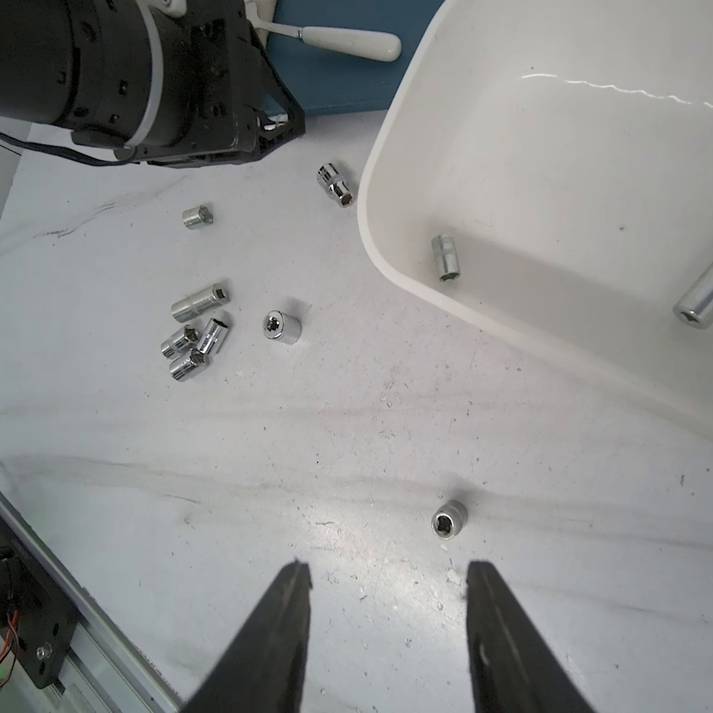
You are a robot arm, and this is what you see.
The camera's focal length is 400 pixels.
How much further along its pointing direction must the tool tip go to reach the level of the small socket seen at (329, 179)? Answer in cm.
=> 24.6 centimetres
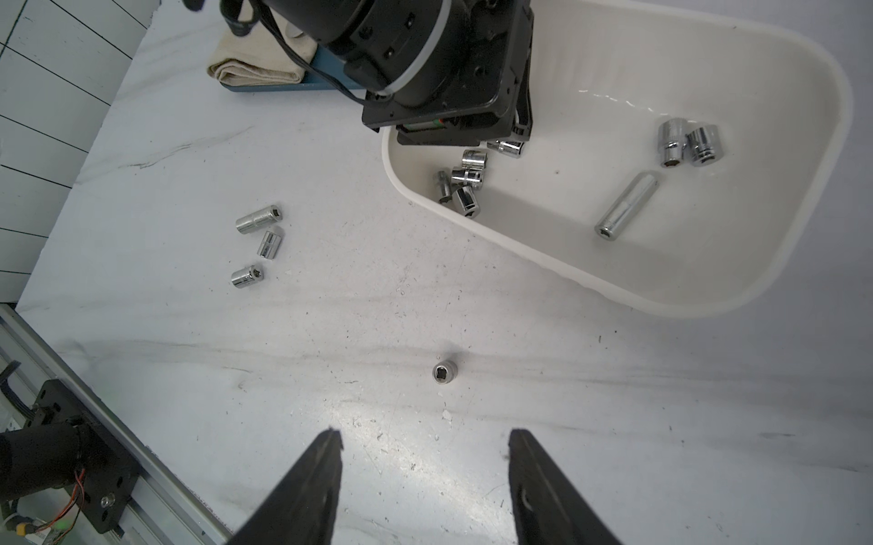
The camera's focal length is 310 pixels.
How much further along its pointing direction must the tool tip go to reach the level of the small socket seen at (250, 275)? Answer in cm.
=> 22.1 centimetres
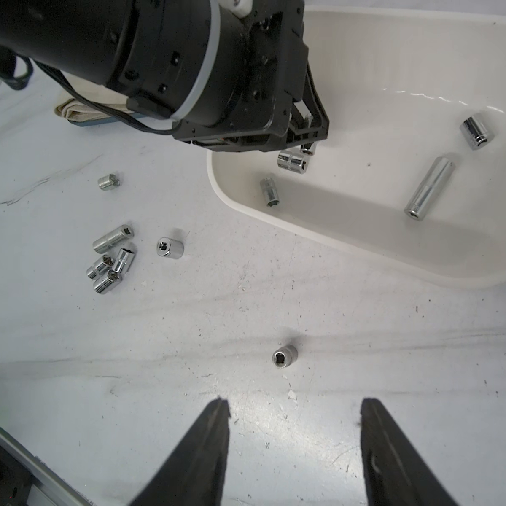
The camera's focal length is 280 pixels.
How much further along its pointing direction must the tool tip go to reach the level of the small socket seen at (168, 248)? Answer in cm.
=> 20.5 centimetres
